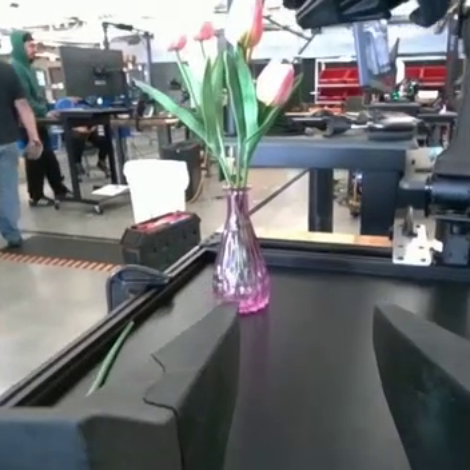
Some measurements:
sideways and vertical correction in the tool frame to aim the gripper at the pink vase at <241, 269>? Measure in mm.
left by 44; down by 138
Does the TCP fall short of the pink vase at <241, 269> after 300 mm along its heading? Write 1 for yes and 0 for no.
1
